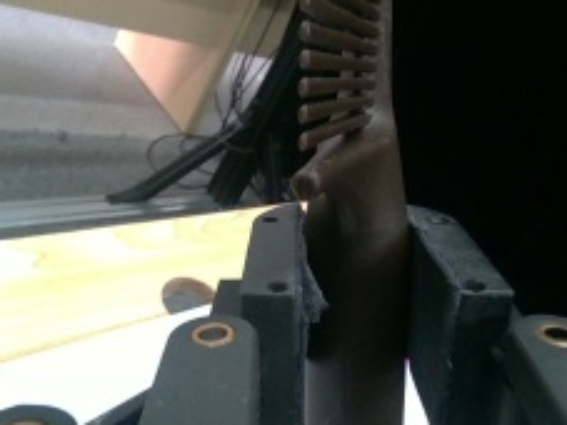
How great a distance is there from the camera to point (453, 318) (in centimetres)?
7.6

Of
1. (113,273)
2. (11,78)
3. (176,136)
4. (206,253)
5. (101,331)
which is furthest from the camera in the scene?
(176,136)

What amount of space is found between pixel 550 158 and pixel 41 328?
105.0 centimetres

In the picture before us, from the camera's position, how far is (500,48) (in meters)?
1.142

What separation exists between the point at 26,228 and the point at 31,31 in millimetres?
1067

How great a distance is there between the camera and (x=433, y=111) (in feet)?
4.136

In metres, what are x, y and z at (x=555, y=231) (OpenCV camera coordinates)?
(0.561, 0.039, 1.100)

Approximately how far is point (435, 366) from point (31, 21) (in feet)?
7.796

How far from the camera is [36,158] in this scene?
154.0 cm

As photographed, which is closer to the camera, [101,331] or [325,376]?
[325,376]

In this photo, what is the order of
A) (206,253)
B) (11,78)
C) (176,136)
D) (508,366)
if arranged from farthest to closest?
1. (176,136)
2. (11,78)
3. (206,253)
4. (508,366)

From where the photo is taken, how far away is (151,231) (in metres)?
0.446

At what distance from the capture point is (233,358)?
0.066m

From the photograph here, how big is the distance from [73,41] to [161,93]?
15.63 inches

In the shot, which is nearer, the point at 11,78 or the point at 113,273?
the point at 113,273

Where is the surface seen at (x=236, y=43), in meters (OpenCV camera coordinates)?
(-0.161, -0.572, 1.889)

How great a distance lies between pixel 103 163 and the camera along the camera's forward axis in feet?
5.495

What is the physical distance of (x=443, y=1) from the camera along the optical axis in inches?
47.81

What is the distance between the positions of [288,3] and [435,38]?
2.585 feet

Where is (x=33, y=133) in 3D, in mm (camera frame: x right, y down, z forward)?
(-732, -229, 1619)

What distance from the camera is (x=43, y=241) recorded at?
384mm

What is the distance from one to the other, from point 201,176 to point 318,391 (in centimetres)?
172.7

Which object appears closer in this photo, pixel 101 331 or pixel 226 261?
pixel 101 331
